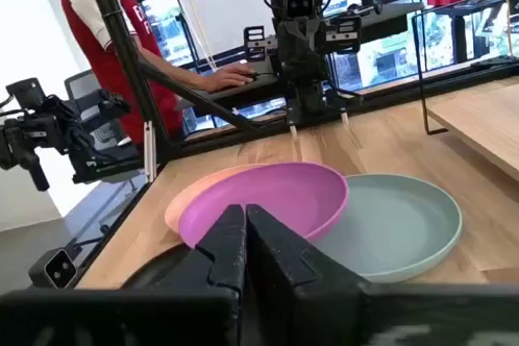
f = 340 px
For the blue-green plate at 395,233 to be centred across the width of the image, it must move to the left.
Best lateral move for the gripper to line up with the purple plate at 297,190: right.
